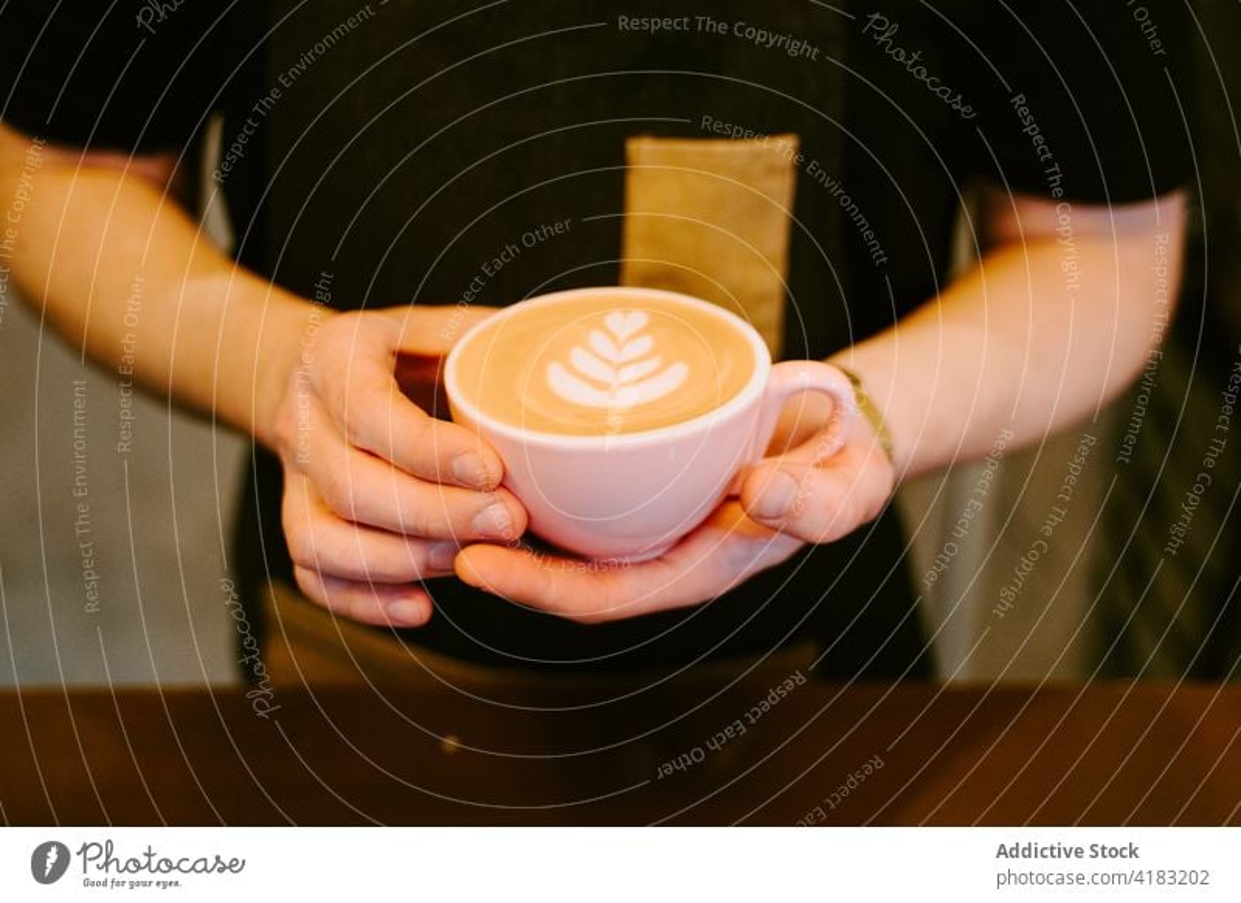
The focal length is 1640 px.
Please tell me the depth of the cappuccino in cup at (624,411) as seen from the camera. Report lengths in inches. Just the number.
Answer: 21.4
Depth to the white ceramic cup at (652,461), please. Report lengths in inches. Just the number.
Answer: 20.6
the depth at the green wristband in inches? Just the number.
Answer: 22.9
